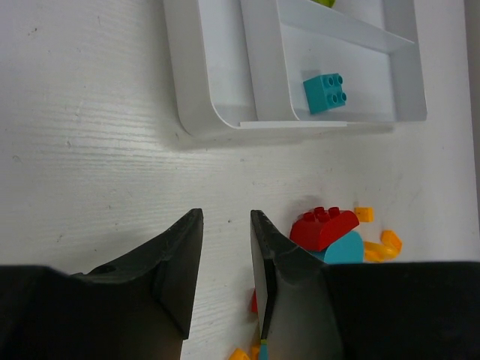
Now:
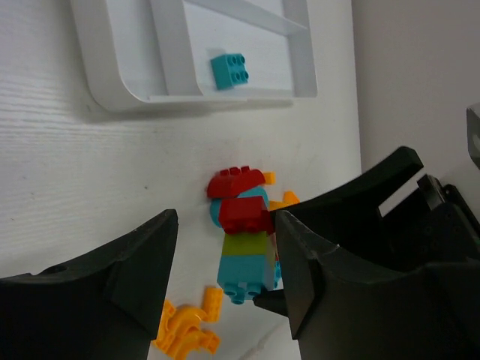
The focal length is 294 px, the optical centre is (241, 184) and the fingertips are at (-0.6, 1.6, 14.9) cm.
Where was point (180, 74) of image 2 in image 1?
[272, 98]
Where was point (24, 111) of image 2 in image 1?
[115, 139]
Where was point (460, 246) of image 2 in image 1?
out of view
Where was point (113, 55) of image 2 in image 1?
[205, 79]
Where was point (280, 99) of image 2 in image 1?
[381, 123]
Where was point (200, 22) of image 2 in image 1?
[295, 42]
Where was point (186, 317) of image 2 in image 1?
out of view
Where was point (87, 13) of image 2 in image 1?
[181, 39]
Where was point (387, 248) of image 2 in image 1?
out of view
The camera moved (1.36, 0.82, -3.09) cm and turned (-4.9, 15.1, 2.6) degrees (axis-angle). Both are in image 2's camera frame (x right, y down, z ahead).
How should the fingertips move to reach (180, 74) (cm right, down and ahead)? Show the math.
Same point in image 1: (272, 98)
Lens distortion: small
With the camera's turn undone = (272, 98) rotated by (4.9, -15.1, -2.6) degrees = (189, 69)
Parallax in x = 189 - 180 = 9 px, too small to triangulate
Depth ≈ 24.3 cm
Right of the camera = (x - centre x) · depth / focal length = (180 - 241) · 24.3 / 294 = -5.0 cm
Down from the camera = (y - centre y) · depth / focal length = (74 - 184) · 24.3 / 294 = -9.1 cm
Offset = (right, down, depth) - fingertips = (-5.0, -9.1, 24.3) - (-0.6, 1.6, 14.9) = (-4.4, -10.7, 9.4) cm
If I closed now, would that point be between the fingertips? no
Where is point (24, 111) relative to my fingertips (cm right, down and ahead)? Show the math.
Same point in image 1: (115, 139)
Lens distortion: small, but the shift is too small to rely on once the turn is undone
Depth ≈ 17.6 cm
Right of the camera ≈ -13.2 cm
Down from the camera ≈ -4.4 cm
Offset = (right, down, depth) - fingertips = (-13.2, -4.4, 17.6) - (-0.6, 1.6, 14.9) = (-12.6, -6.0, 2.7) cm
If I closed now, would that point be between the fingertips? no
